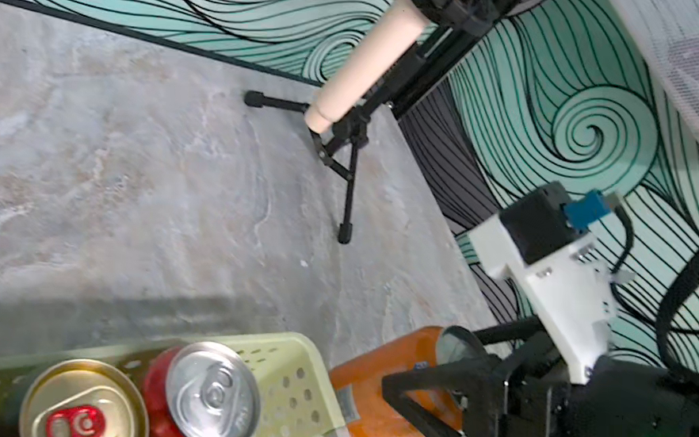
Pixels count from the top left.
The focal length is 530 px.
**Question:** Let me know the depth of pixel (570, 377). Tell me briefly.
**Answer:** Pixel (570, 377) sits 29.7 centimeters from the camera.

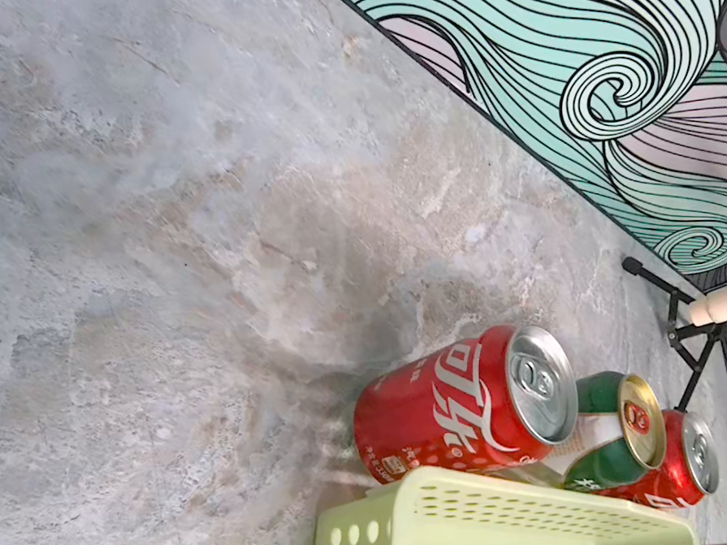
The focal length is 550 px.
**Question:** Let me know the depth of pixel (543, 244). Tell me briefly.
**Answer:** Pixel (543, 244) sits 51.1 centimeters from the camera.

